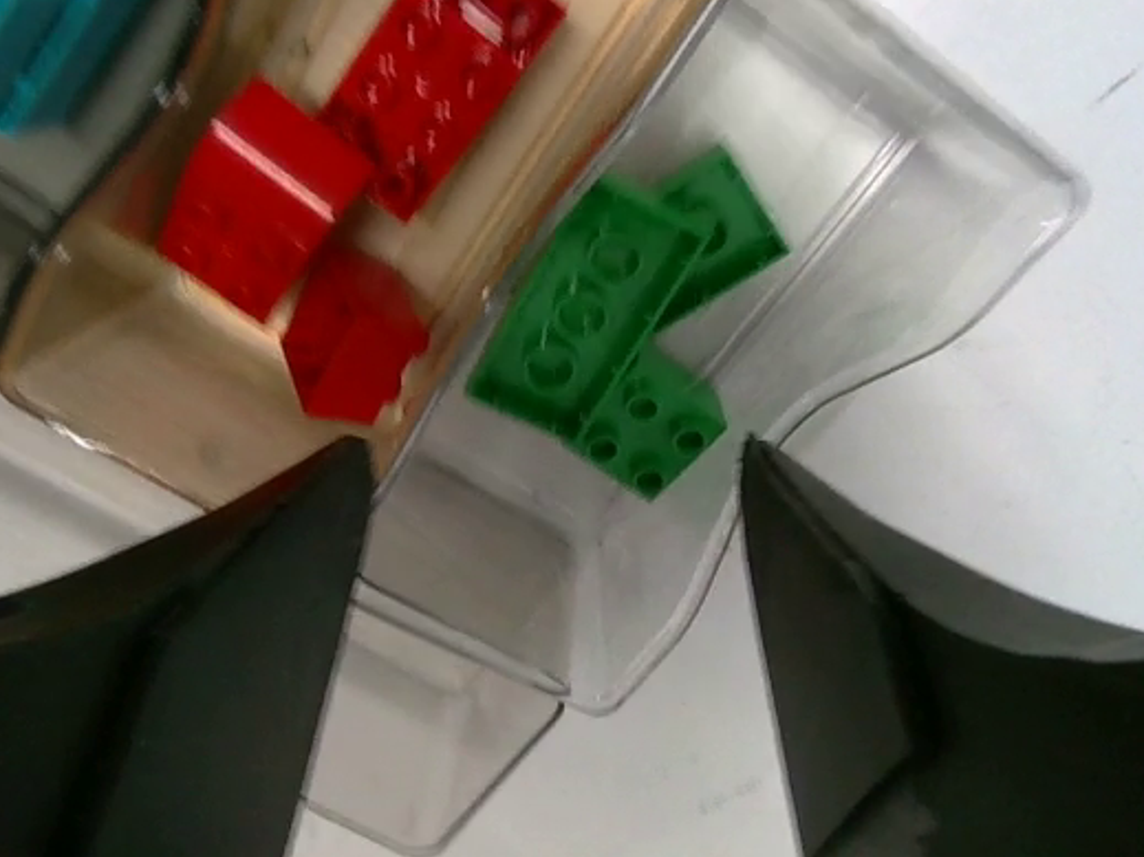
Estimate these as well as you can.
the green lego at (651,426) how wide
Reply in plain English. The green lego at (651,426) is roughly 3.0 cm across.
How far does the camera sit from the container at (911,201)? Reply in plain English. The container at (911,201) lies at roughly 22.2 cm from the camera.
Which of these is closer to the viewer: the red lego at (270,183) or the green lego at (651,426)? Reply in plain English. Measured from the camera, the closer of the red lego at (270,183) and the green lego at (651,426) is the red lego.
